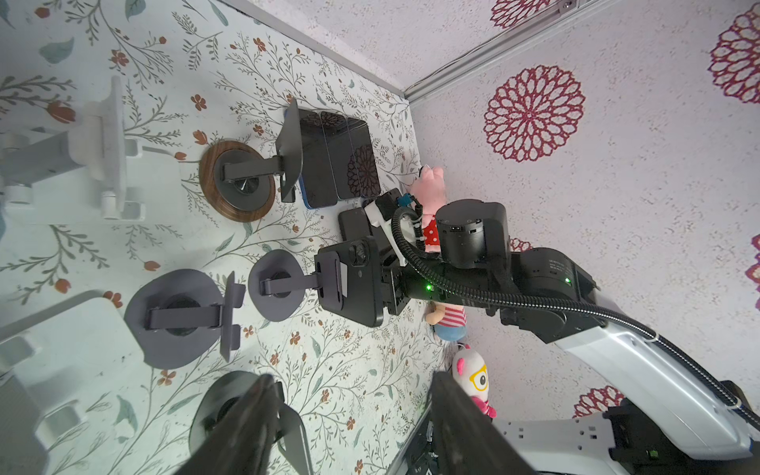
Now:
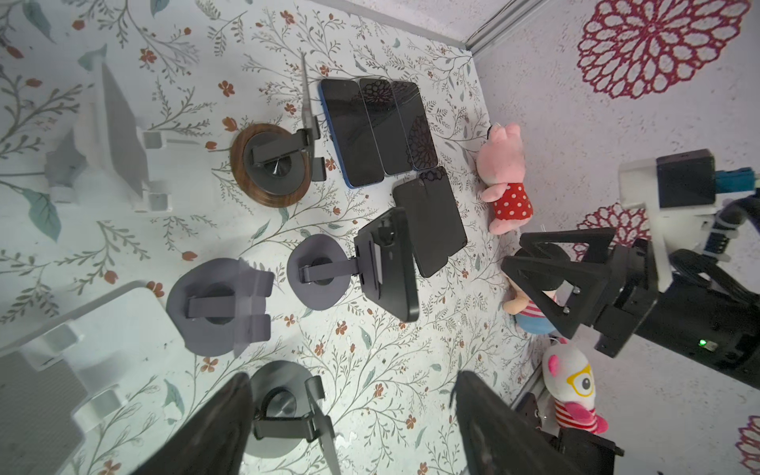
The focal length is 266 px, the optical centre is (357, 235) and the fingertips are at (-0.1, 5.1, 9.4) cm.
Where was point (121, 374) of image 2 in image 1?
[74, 390]
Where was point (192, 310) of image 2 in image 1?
[154, 322]
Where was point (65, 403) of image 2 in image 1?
[19, 421]
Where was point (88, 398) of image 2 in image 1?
[42, 416]
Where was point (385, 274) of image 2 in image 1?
[351, 289]
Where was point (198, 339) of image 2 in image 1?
[157, 351]
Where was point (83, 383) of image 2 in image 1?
[34, 401]
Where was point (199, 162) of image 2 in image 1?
[169, 171]
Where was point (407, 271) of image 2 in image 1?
[375, 287]
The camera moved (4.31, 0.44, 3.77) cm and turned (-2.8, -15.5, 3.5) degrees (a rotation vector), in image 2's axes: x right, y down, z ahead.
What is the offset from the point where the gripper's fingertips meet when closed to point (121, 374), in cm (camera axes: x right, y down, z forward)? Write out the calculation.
Match in image 1: (74, 390)
Lens distortion: small
Without the rotation = (74, 390) rotated by (2.8, 15.5, -3.5) degrees = (207, 357)
Shift in x = 207 - 121 = 86 px
Pixels from centre = 207 - 357 = -150 px
Depth = (focal length * move right - pixels from centre * move ahead) / shift = (266 * 4.31 - (-150) * 3.77) / 86 = (1146.46 - (-565.5)) / 86 = 1711.96 / 86 = 19.9 cm
Right of the camera ≈ -17.7 cm
Down from the camera ≈ 9.8 cm
Offset = (right, down, depth) - fingertips = (-17.7, 9.8, 19.9) - (-0.1, 5.1, 9.4) = (-17.6, 4.7, 10.5) cm
If I closed now, would that point be between the fingertips? no
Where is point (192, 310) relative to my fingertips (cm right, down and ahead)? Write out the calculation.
Match in image 1: (154, 322)
Lens distortion: small
Without the rotation = (154, 322) rotated by (2.8, 15.5, -3.5) degrees = (256, 305)
Shift in x = 256 - 192 = 64 px
Pixels from centre = 256 - 357 = -101 px
Depth = (focal length * move right - pixels from centre * move ahead) / shift = (266 * 4.31 - (-101) * 3.77) / 64 = (1146.46 - (-380.77)) / 64 = 1527.23 / 64 = 23.9 cm
Right of the camera ≈ -14.8 cm
Down from the camera ≈ 6.3 cm
Offset = (right, down, depth) - fingertips = (-14.8, 6.3, 23.9) - (-0.1, 5.1, 9.4) = (-14.7, 1.2, 14.5) cm
If I closed now, would that point be between the fingertips? no
